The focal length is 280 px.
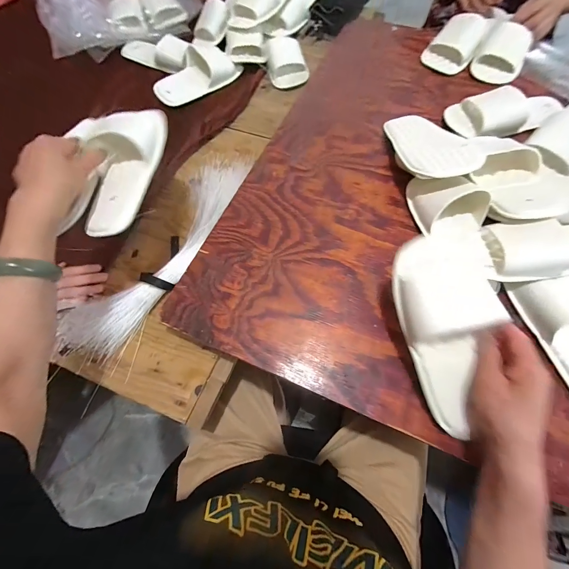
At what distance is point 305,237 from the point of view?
0.463 meters

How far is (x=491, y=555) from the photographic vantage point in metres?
0.274

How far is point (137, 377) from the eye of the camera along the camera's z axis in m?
0.427

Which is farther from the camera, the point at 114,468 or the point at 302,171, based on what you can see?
the point at 114,468

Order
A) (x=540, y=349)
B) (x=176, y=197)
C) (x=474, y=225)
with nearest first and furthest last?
(x=540, y=349)
(x=474, y=225)
(x=176, y=197)

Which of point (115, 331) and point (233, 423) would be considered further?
point (233, 423)

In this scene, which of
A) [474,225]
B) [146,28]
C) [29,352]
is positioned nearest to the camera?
[29,352]

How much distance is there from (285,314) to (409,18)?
2206mm

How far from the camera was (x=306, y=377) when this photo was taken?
14.71 inches

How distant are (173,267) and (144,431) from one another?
0.766 m

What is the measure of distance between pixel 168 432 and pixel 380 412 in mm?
861

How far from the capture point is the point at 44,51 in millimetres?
957

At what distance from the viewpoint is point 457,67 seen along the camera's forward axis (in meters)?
0.639

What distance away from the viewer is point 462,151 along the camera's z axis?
41.8 cm

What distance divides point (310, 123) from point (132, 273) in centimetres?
45.7

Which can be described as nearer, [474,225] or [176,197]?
[474,225]

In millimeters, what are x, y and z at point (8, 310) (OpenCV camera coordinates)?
(-272, 26, 279)

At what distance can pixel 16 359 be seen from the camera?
0.920 feet

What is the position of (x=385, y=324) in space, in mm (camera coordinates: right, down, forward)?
(141, 56, 393)

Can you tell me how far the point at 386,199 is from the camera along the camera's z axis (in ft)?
1.602

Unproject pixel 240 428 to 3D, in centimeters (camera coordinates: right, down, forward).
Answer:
(-8.0, 26.3, 51.5)

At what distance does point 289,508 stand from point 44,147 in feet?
1.618

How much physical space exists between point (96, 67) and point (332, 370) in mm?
1024
